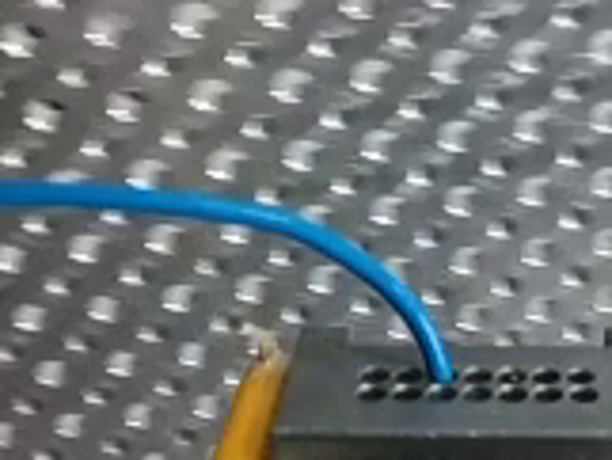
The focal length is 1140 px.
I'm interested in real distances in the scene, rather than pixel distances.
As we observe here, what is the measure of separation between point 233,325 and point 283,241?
1.22 inches

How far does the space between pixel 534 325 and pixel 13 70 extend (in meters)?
0.156

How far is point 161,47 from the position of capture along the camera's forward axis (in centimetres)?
28.4

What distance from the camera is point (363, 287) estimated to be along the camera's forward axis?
0.320m

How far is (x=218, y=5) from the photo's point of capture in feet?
0.912

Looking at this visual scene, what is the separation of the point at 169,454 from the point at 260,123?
116mm

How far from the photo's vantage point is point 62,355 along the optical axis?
336 millimetres

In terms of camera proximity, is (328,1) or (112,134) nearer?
(328,1)

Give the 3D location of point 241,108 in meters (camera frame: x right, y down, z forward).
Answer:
(-0.016, -0.031, 0.293)

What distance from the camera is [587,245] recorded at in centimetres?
31.3

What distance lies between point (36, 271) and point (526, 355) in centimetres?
21.9

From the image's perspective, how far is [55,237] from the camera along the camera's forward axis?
0.315 meters

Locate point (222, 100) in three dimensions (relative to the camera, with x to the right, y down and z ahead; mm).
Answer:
(-21, -32, 293)

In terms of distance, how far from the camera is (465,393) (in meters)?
0.119

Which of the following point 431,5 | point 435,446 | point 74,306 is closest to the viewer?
point 435,446

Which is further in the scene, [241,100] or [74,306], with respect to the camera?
[74,306]

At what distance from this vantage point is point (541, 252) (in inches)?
12.46

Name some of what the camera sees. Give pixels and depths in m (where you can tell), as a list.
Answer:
- thin blue cable [36, 199]
- dark grey connector [469, 427]: 0.113 m
